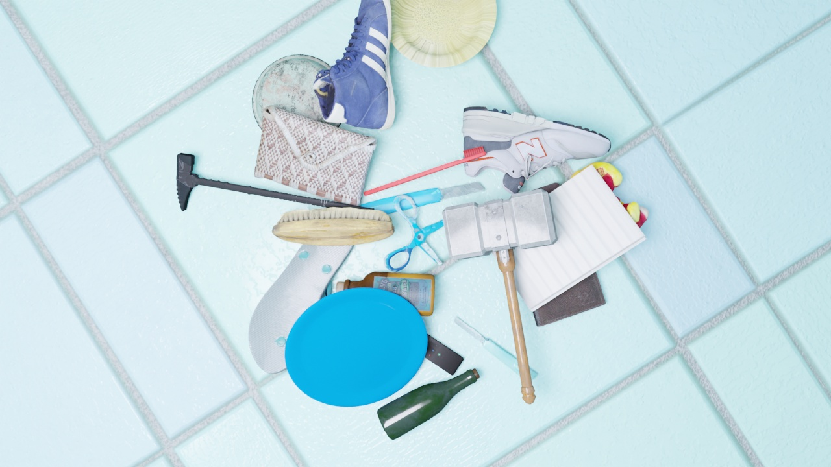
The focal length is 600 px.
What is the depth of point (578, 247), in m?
0.94
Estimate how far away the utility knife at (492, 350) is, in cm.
98.1
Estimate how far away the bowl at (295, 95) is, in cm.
97.6
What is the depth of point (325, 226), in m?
0.92
